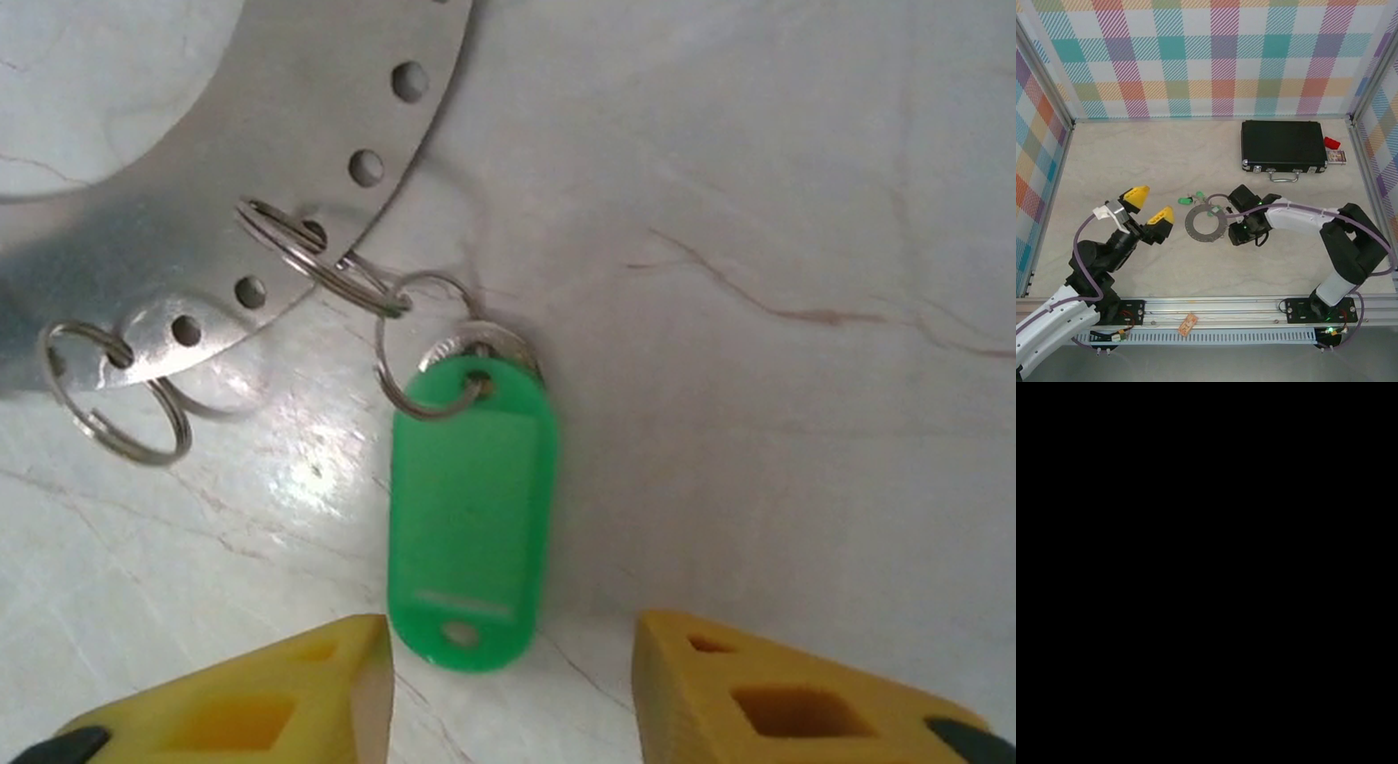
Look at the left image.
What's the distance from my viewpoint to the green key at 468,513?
3.7 inches.
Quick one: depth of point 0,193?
3.8 inches.
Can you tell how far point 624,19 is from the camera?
3.2 inches.
